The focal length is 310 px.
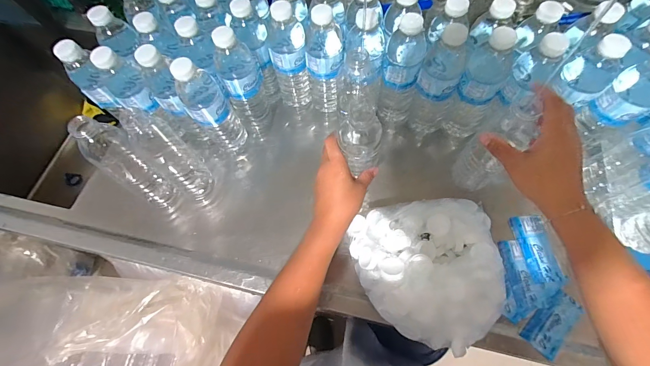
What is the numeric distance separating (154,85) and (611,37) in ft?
2.029

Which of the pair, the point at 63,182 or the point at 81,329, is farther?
the point at 63,182

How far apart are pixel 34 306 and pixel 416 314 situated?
0.760 meters

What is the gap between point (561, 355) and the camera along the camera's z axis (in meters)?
0.438

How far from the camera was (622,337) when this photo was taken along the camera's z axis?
0.284 metres

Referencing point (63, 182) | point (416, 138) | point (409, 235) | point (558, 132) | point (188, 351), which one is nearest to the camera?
point (558, 132)

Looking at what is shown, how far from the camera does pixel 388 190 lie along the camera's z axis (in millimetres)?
594

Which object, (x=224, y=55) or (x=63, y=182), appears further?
(x=63, y=182)

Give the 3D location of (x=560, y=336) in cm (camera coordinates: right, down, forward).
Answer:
(32.7, 21.4, 43.6)

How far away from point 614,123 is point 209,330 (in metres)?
0.830

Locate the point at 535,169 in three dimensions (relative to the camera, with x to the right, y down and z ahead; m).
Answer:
(0.235, -0.015, 0.348)

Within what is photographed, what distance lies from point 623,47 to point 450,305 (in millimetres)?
385

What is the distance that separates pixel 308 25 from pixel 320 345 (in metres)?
1.112

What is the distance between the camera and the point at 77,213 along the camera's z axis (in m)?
0.549

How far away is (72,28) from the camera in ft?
2.626

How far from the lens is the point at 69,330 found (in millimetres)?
660

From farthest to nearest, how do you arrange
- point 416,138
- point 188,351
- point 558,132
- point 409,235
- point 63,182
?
point 63,182
point 188,351
point 416,138
point 409,235
point 558,132

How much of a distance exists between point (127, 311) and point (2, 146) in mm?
691

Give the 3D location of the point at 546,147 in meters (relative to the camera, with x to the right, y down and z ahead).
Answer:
(0.245, -0.039, 0.347)

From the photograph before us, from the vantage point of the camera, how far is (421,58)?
468 millimetres

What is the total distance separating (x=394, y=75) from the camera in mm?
495

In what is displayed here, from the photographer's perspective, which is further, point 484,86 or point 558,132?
point 484,86

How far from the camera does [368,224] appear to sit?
480 millimetres
